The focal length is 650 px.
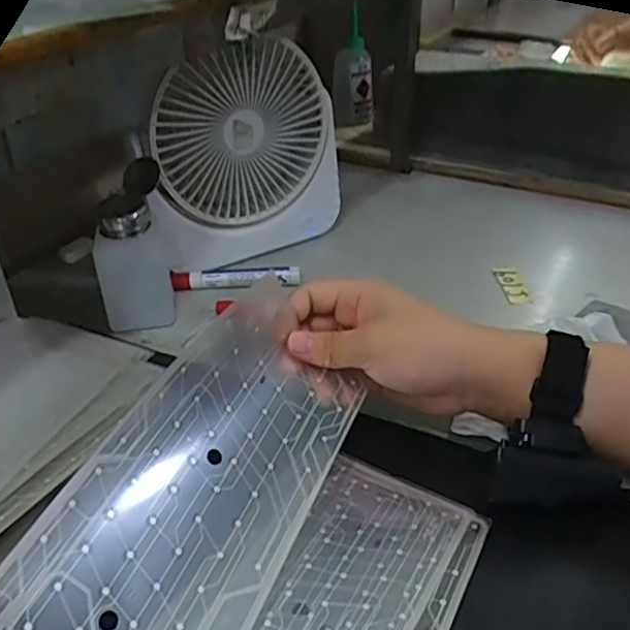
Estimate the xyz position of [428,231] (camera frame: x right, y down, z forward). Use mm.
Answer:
(120, -89, 688)

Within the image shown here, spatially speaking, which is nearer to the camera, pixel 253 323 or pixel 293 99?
pixel 253 323

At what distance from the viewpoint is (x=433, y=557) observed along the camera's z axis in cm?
34.8

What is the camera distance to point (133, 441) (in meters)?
0.323

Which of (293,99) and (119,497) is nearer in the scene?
(119,497)

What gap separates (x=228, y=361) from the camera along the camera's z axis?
1.219 ft

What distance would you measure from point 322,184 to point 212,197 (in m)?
0.107

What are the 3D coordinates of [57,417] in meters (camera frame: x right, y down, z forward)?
(-0.157, 0.063, 0.393)

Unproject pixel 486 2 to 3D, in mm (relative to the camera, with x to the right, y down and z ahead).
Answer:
(366, -665, 1376)

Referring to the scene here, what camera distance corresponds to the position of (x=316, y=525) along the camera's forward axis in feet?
1.208

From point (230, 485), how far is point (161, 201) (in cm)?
29.6

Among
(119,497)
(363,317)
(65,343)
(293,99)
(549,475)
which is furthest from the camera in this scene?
(293,99)

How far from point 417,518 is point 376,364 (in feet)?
0.299

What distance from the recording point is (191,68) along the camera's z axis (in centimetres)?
50.0

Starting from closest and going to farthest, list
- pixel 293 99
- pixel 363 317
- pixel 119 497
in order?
pixel 119 497
pixel 363 317
pixel 293 99

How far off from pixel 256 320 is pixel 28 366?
0.173 m

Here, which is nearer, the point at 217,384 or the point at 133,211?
the point at 217,384

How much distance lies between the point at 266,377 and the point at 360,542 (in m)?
0.109

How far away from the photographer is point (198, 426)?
35.0 centimetres

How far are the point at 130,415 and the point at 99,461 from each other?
0.027 meters

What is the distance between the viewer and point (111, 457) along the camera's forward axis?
31.3cm

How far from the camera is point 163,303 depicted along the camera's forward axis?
53.9cm

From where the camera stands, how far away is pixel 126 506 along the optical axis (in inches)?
12.23
